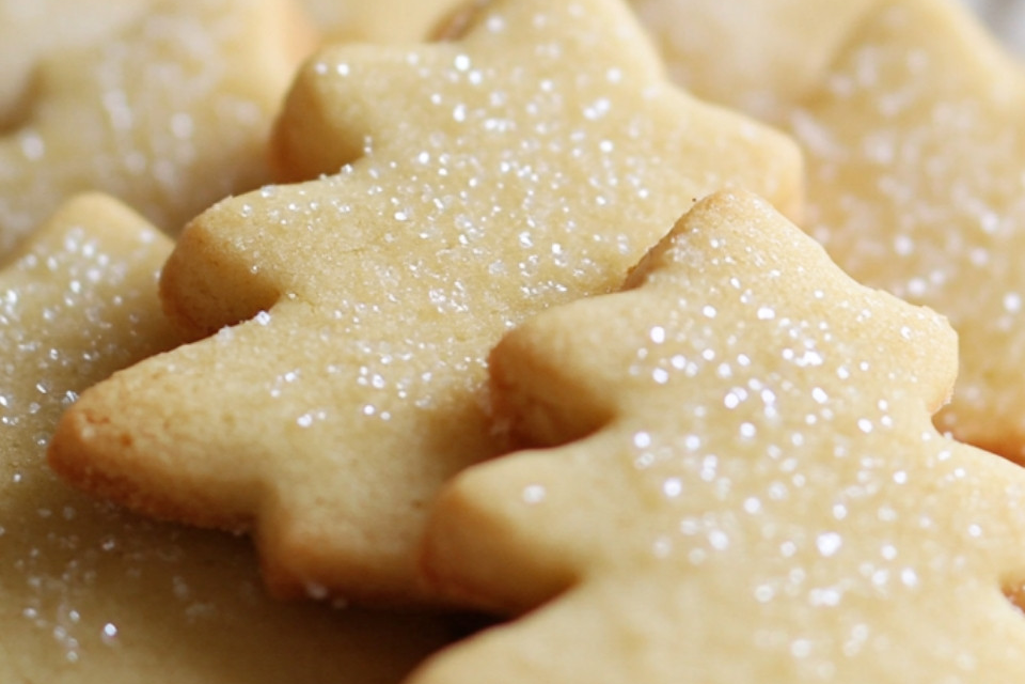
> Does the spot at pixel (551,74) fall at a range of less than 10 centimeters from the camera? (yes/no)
no
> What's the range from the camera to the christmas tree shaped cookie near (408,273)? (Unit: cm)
24.6 centimeters
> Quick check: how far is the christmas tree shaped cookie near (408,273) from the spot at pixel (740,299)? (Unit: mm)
35 millimeters
